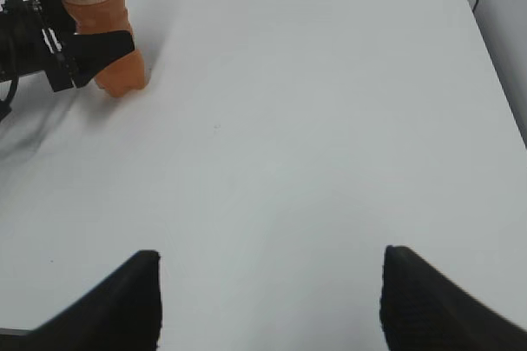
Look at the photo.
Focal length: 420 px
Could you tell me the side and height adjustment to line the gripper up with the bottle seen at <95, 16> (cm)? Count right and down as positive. [-16.6, -5.6]
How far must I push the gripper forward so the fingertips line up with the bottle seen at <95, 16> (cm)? 35.6
